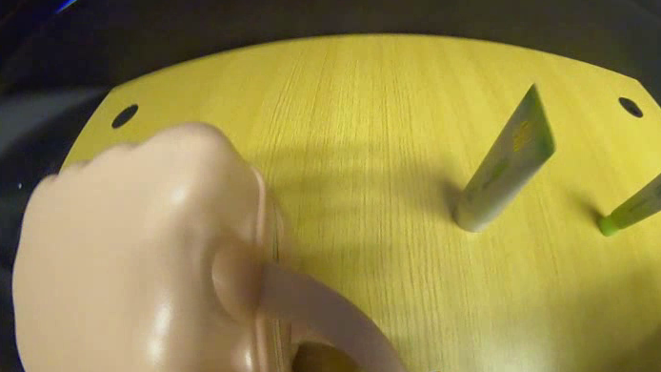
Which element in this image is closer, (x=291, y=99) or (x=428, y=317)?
(x=428, y=317)

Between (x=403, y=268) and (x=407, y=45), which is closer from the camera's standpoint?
(x=403, y=268)

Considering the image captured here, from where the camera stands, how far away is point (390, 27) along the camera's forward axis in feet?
1.38

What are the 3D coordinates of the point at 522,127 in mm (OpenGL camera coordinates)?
(104, 43, -148)

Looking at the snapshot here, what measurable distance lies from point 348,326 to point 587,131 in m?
0.41

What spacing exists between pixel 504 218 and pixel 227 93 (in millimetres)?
374

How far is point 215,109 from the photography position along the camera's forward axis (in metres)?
0.37

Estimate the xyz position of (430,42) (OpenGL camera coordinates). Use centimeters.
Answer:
(13.1, 26.1, -41.7)

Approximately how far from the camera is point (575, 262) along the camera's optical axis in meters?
0.21

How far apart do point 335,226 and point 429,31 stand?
0.39m

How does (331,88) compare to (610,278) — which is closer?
(610,278)

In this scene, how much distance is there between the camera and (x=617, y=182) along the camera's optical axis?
0.25 meters

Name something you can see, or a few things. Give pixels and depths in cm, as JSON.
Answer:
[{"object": "green cap", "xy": [608, 226], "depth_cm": 21.4}, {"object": "yellow wooden table", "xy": [394, 139], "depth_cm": 30.4}]

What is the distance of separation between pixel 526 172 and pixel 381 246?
0.445 ft

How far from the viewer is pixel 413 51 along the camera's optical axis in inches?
15.76

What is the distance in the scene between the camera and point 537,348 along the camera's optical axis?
173 mm

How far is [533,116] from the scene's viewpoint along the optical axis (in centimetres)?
13.6

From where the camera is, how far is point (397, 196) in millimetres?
266
